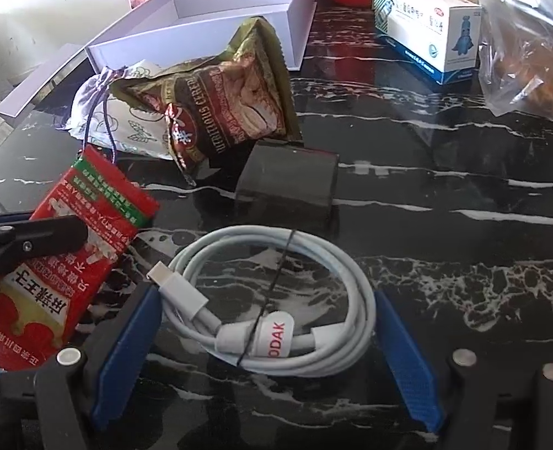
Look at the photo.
**Am I right that the spot at <16, 31> is closer to the camera than the spot at <306, 81>, or not?**
nope

**Tell me: the spot at <92, 396> or the spot at <426, 225>, which is nearer the camera? Answer in a sentence.**
The spot at <92, 396> is closer to the camera.

**the depth at the spot at <262, 422>? Answer in a sentence.**
That's 12 centimeters.

